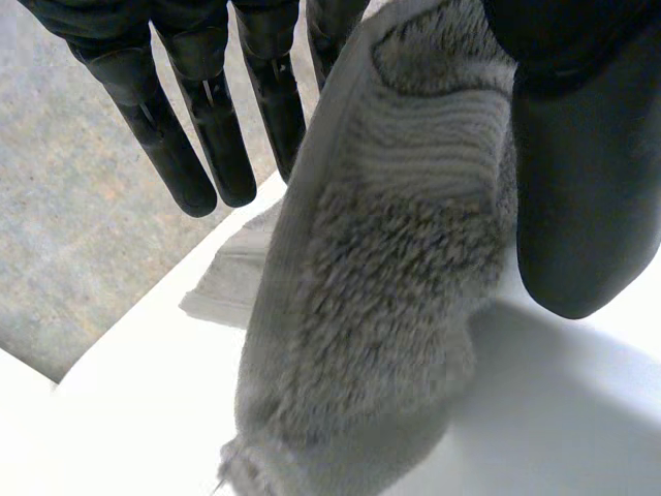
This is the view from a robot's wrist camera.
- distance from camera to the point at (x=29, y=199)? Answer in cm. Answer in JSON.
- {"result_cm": 54}
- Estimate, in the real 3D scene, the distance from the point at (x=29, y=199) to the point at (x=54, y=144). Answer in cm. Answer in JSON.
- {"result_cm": 8}
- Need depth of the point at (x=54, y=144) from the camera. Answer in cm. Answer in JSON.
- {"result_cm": 54}
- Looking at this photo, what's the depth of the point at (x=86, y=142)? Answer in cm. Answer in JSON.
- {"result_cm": 56}
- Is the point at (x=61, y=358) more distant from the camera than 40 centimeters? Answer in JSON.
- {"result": true}
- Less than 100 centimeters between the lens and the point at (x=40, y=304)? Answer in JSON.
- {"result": true}
